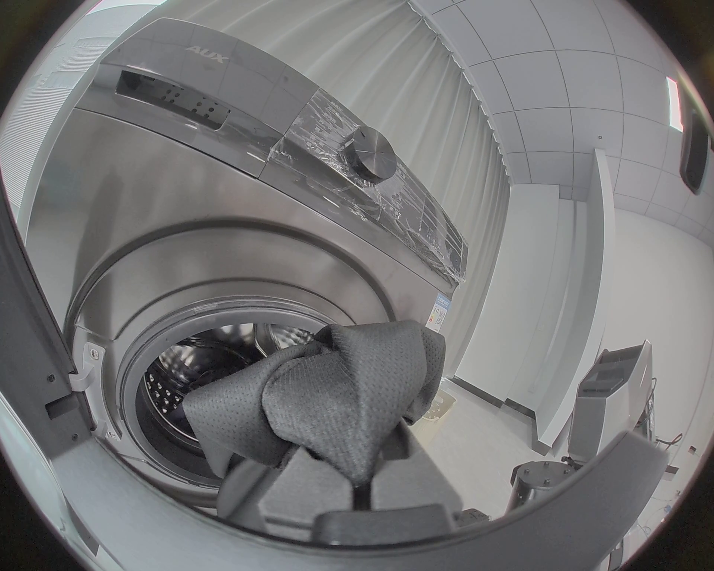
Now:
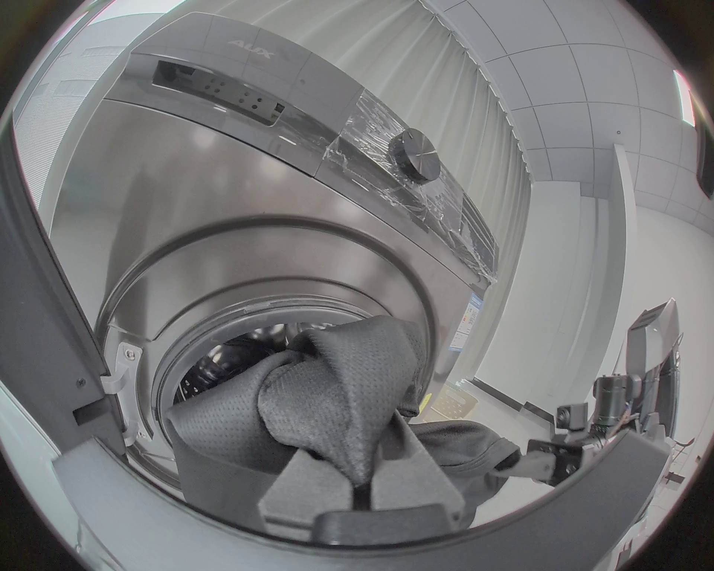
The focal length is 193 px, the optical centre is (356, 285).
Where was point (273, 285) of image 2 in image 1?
[222, 286]
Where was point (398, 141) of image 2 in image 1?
[349, 139]
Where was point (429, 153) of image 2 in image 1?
[385, 151]
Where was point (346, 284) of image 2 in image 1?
[300, 286]
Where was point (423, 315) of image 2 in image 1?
[384, 317]
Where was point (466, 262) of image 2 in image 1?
[429, 262]
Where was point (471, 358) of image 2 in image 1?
[450, 356]
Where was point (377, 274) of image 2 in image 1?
[333, 276]
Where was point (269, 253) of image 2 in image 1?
[218, 255]
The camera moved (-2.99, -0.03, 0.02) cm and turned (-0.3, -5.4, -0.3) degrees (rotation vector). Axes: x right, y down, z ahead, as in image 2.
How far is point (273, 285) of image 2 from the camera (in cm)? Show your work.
In image 1: (222, 286)
Lens distortion: too large to triangulate
Depth ≈ 15.6 cm
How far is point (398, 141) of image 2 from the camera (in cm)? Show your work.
In image 1: (349, 139)
Lens distortion: too large to triangulate
Depth ≈ 15.8 cm
